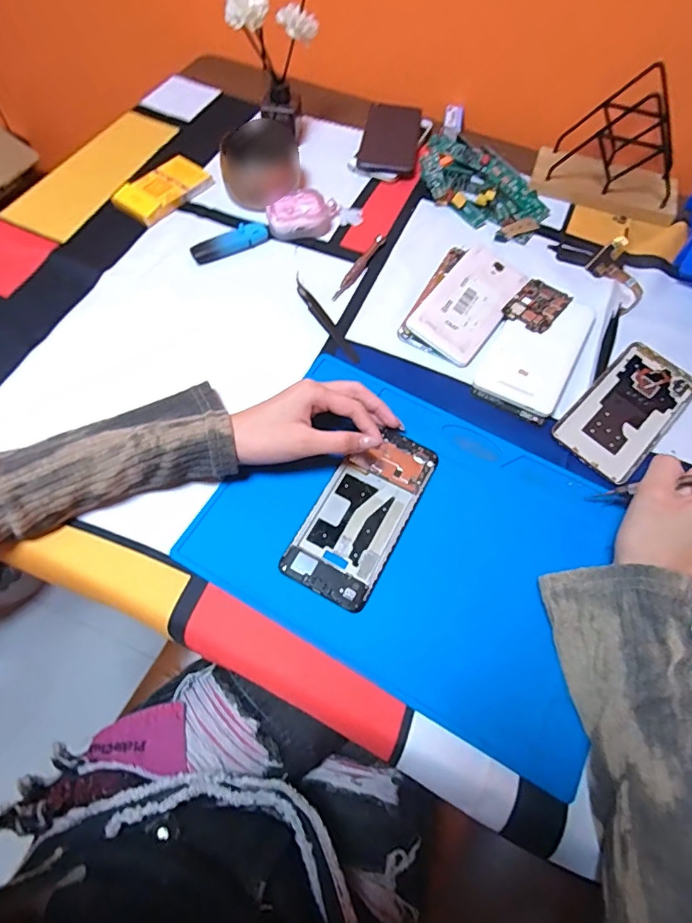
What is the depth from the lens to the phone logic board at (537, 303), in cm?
49.9
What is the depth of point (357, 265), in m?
0.522
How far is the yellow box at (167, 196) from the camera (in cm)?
56.5
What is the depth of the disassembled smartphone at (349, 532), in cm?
39.4
